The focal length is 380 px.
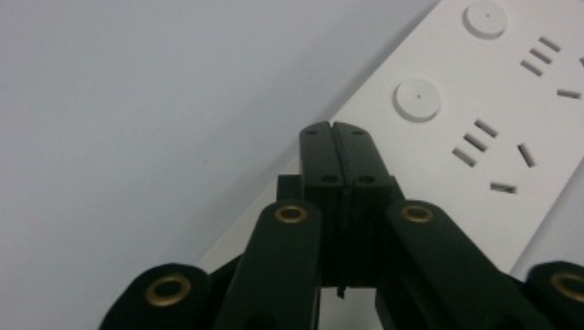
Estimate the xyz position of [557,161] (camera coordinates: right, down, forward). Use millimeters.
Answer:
(82, -1, 112)

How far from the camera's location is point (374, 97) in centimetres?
12.1

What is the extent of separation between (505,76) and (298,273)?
10.5 centimetres

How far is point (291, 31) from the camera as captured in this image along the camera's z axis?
167 millimetres

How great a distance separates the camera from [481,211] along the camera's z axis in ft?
0.353

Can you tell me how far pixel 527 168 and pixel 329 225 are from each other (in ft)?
0.238

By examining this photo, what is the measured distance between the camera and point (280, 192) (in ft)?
0.290

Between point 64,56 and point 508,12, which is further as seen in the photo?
point 64,56

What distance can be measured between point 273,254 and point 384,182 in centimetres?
3.0

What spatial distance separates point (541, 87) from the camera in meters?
0.121

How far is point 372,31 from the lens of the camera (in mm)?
166

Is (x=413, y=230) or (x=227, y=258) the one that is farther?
(x=227, y=258)

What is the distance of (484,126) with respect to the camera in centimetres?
11.6

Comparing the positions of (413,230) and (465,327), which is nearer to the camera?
(465,327)

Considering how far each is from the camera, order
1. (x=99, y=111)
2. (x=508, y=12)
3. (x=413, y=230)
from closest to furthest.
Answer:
(x=413, y=230) < (x=508, y=12) < (x=99, y=111)

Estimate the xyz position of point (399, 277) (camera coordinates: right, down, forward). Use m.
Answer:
(0.020, 0.020, 0.067)

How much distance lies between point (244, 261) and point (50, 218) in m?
0.111

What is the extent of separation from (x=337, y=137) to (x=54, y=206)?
0.362ft

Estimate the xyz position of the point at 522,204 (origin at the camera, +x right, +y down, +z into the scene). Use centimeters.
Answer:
(6.9, 1.2, 10.8)

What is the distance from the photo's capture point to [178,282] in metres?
0.063

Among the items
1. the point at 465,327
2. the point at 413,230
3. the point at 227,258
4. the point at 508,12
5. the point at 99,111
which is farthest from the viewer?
the point at 99,111

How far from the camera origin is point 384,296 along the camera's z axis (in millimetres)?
77

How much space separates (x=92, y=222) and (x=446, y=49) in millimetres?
139
